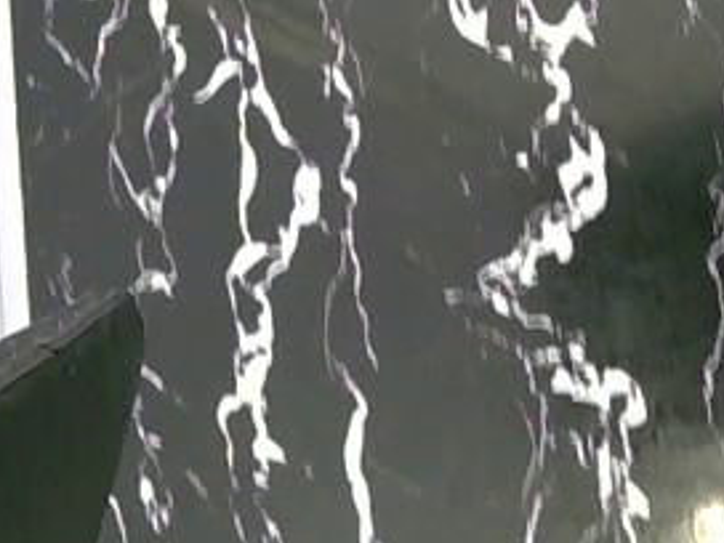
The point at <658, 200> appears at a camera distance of 32.5 centimetres.
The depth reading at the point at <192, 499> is 40.2 centimetres.
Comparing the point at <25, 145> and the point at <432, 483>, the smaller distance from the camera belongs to the point at <432, 483>.
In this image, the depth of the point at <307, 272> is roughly 38.6 centimetres.
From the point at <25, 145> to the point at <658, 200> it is 27.9 centimetres.
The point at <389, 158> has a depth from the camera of 37.3 centimetres.
